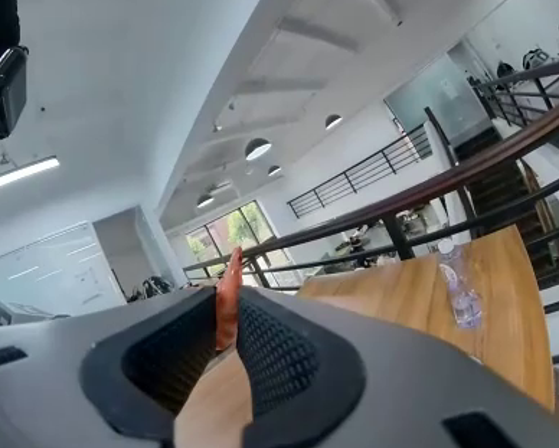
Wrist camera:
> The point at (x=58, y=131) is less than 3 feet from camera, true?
no
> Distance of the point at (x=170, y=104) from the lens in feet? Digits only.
5.2
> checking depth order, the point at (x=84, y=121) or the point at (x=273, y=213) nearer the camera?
point at (x=84, y=121)
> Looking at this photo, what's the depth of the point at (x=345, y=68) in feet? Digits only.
16.1
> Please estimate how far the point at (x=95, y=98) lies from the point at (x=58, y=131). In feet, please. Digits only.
2.5
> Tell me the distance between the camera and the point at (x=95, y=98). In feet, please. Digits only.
5.8
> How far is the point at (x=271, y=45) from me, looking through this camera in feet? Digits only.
9.6
